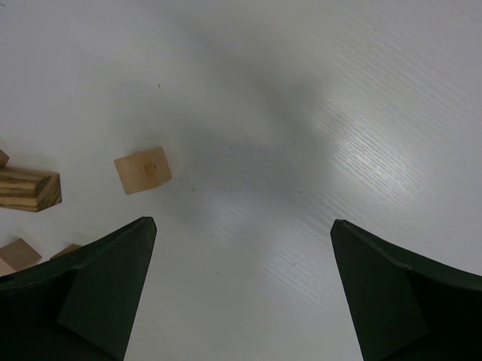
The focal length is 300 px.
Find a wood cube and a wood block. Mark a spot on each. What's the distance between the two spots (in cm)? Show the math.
Wood cube: pixel (4, 158), depth ≈ 27.8 cm
Wood block: pixel (143, 171), depth ≈ 23.0 cm
Gap across the image ≈ 15.1 cm
Depth gap = 27.8 - 23.0 = 4.8 cm
Straight-line distance = sqrt(gap across the image^2 + depth gap^2) = sqrt(15.1^2 + 4.8^2) = 15.8 cm
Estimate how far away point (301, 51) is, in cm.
21.7
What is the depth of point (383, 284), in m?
0.094
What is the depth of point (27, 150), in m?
0.275
